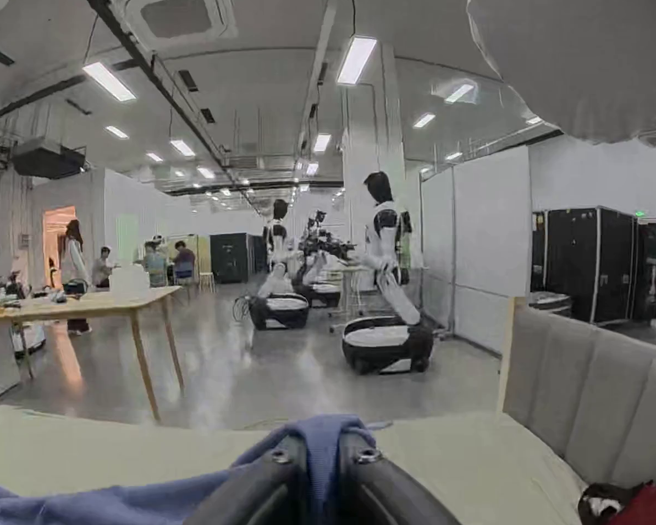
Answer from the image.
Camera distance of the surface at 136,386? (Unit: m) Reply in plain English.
The surface at 136,386 lies at roughly 2.03 m from the camera.
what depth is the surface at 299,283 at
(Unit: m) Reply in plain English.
The z-distance from the camera to the surface at 299,283 is 4.73 m.
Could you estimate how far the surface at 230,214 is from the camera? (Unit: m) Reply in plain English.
Judging by eye, the surface at 230,214 is 7.36 m from the camera.
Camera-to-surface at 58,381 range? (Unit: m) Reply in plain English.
The distance between the camera and the surface at 58,381 comes out to 1.93 m.
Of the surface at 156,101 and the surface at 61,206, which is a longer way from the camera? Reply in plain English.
Seen from the camera, of the surface at 156,101 and the surface at 61,206 the further one is the surface at 156,101.
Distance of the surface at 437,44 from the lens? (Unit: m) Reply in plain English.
The picture puts the surface at 437,44 at a depth of 5.04 m.
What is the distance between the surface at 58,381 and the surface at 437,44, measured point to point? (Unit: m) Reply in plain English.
The Euclidean distance from the surface at 58,381 to the surface at 437,44 measures 7.67 m.
